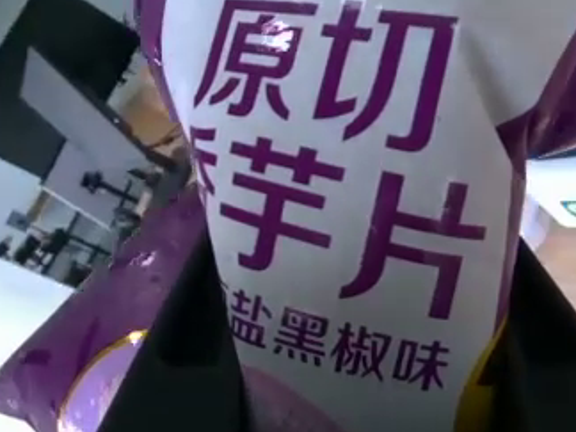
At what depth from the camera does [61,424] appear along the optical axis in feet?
0.379

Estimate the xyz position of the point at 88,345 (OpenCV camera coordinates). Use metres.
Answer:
(-0.041, 0.026, 0.119)

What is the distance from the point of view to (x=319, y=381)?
0.076 m

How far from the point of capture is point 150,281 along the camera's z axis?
12.1 centimetres

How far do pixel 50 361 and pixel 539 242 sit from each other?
306mm

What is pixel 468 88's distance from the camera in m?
0.067

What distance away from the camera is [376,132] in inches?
2.73

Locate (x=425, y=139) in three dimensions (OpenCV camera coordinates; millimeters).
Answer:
(16, -9, 68)

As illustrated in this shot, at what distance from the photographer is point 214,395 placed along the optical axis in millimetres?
76

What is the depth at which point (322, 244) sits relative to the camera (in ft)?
0.238

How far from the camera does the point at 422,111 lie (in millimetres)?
68

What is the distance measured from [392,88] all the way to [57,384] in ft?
0.298

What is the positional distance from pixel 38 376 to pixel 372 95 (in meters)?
0.093

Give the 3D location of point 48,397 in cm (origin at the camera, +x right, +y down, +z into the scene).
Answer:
(-4.8, 3.7, 11.8)

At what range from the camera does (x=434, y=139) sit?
0.223 feet

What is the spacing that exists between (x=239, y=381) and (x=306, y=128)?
0.113 feet

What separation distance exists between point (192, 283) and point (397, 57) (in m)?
0.047
